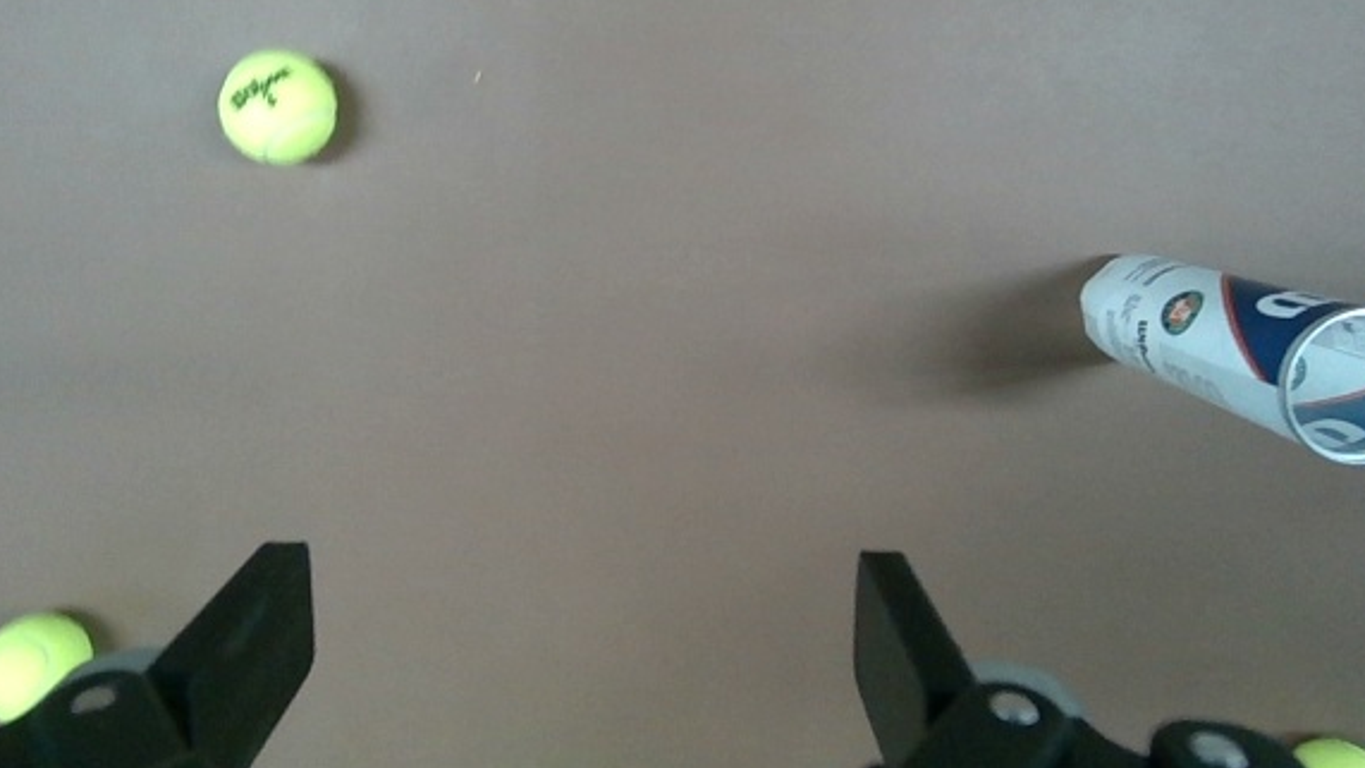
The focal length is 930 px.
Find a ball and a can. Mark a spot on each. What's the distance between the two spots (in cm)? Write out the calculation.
Ball: at (278, 104), depth: about 55.2 cm
Can: at (1301, 362), depth: about 45.0 cm
Gap in the image plane: about 55.9 cm
Depth gap = 55.2 - 45.0 = 10.2 cm
Total distance = sqrt(gap in the image plane^2 + depth gap^2) = sqrt(55.9^2 + 10.2^2) = 56.8 cm
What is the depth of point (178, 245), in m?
0.622
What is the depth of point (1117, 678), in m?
0.678
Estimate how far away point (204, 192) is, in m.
0.618
